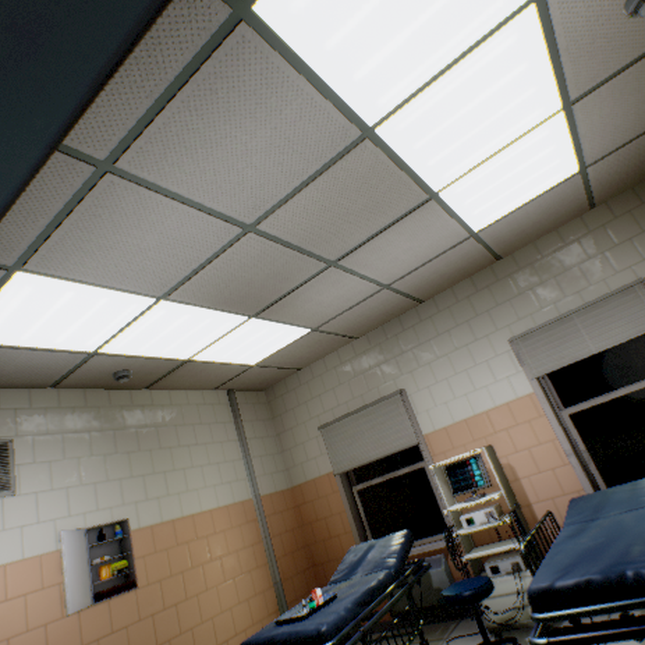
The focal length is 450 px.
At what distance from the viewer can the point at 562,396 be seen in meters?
4.59

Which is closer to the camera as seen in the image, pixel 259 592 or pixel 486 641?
pixel 486 641

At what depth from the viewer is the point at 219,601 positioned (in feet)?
15.3

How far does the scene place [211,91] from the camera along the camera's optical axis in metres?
2.02

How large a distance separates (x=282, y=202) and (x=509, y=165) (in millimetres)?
1744

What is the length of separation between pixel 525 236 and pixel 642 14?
2.45m

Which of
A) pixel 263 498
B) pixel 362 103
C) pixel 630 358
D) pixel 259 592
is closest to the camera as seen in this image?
pixel 362 103

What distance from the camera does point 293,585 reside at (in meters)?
5.48

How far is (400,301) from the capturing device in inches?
202

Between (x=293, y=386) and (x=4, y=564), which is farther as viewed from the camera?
(x=293, y=386)

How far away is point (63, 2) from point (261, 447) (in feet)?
19.8

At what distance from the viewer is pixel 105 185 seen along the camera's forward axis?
2322 mm

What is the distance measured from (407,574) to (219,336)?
2820 mm

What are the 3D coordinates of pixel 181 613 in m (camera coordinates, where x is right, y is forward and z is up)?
(-1.34, 4.31, -2.78)

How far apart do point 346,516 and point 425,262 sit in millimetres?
3376

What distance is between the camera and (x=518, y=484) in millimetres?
4563

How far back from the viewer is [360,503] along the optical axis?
5686 millimetres

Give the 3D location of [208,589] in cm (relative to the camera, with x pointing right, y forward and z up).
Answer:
(-117, 462, -275)

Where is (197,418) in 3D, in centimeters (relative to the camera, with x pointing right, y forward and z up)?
(-154, 553, -119)

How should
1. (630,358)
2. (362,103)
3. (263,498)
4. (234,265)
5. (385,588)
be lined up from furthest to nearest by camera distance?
(263,498)
(630,358)
(385,588)
(234,265)
(362,103)

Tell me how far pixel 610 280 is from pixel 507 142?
2.18 m

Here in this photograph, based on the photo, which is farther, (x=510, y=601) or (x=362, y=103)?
(x=510, y=601)

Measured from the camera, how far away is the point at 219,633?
4.50m
